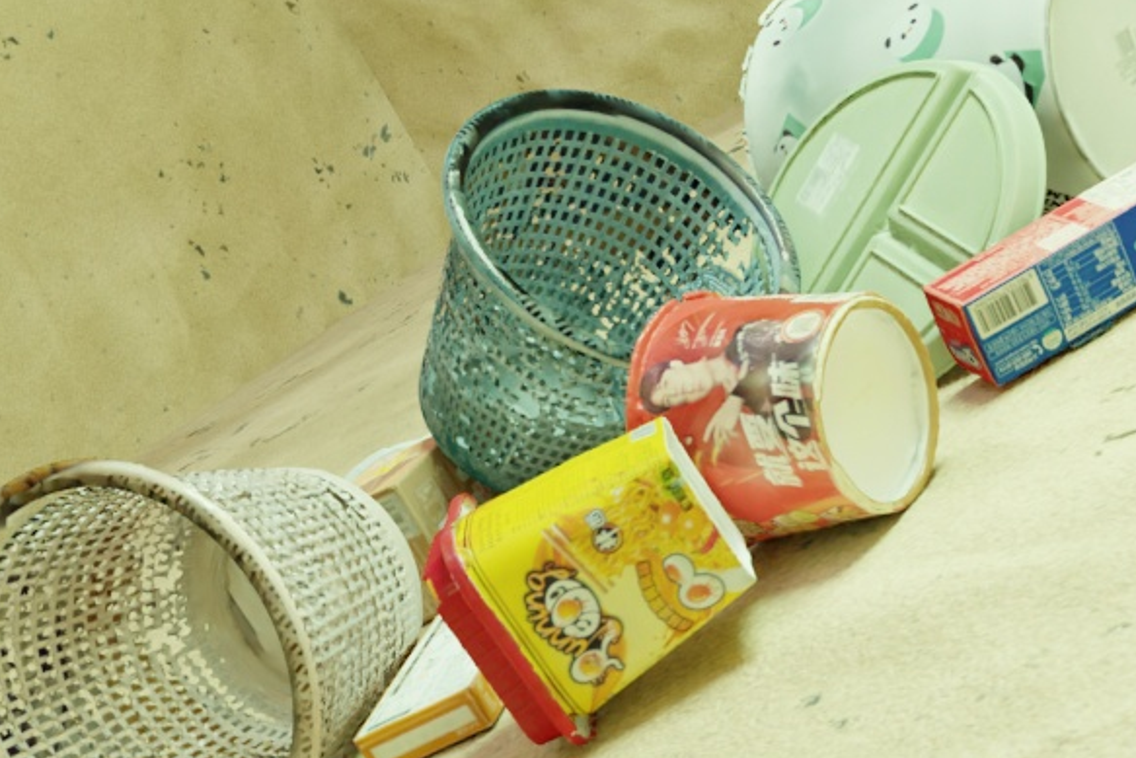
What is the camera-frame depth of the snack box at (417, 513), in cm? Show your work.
Edges: (348, 472), (421, 568)
Real size across the view ≈ 7.9 cm
Size in the image = √((421 − 348)² + (568 − 472)²) = 121 px
Focal length ≈ 1790 px
Depth = focal length × real size ÷ size in the image = 1790 × 7.9 ÷ 121 = 116.9 cm
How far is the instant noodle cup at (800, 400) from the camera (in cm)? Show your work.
Edges: (625, 416), (938, 416)
Real size across the view ≈ 15.7 cm
Size in the image = 938 − 625 = 313 px
Depth = focal length × real size ÷ size in the image = 1790 × 15.7 ÷ 313 = 89.8 cm
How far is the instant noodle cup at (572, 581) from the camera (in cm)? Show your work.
Edges: (468, 655), (709, 486)
Real size across the view ≈ 13.6 cm
Size in the image = √((709 − 468)² + (655 − 486)²) = 294 px
Depth = focal length × real size ÷ size in the image = 1790 × 13.6 ÷ 294 = 82.8 cm
